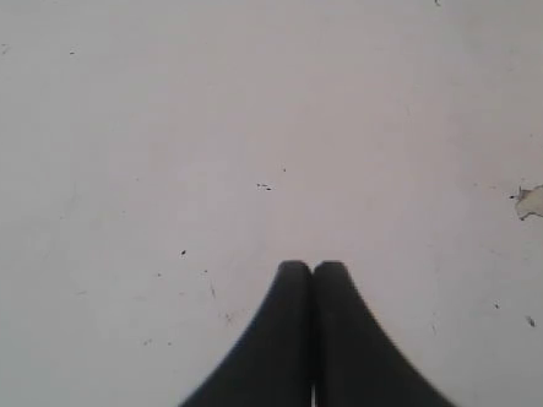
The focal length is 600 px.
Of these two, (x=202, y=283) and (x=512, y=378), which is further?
(x=202, y=283)

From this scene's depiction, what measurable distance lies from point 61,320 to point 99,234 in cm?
4.8

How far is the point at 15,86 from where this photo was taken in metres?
0.41

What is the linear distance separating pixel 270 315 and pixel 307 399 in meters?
0.02

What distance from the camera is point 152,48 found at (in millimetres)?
424

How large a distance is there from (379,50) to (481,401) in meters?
0.24

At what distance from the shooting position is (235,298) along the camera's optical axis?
0.888 ft

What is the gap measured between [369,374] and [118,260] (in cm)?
23.2

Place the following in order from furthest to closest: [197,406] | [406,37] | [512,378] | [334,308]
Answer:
[406,37] → [512,378] → [334,308] → [197,406]

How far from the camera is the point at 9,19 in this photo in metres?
0.48

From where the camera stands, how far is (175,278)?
0.928 ft

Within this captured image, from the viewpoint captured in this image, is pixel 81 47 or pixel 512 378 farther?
pixel 81 47

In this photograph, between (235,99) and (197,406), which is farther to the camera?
(235,99)

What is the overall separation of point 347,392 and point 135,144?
0.30m

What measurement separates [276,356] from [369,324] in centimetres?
1.7

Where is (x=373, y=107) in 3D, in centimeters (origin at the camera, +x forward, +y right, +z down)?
(34.7, 6.0, -5.6)

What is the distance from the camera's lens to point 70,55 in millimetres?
431

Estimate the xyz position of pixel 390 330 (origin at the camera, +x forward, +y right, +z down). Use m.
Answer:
(0.245, 0.047, 0.050)

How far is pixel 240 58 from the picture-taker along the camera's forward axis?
0.40 meters

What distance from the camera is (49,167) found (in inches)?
13.76

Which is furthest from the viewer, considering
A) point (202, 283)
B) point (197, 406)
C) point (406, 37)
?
point (406, 37)

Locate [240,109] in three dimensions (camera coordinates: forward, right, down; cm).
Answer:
(36.2, -1.9, -5.7)

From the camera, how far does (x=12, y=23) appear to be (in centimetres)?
47.1
